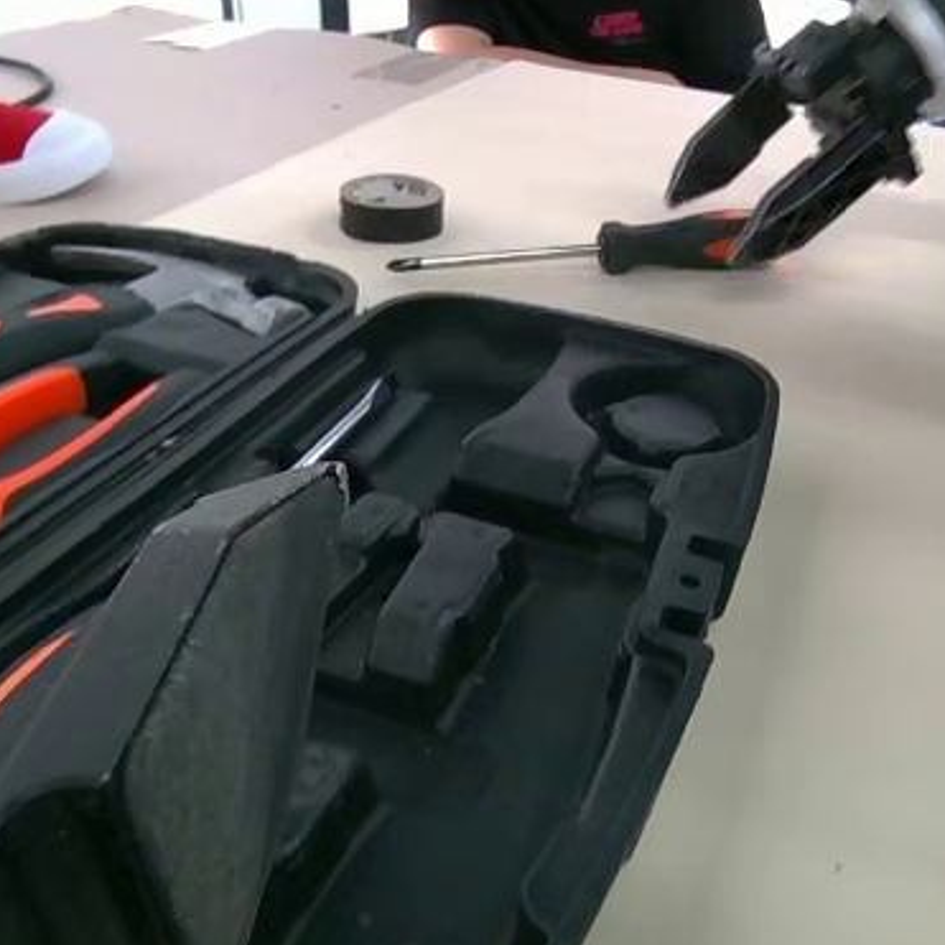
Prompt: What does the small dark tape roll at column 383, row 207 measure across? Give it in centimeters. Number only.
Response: 4.6

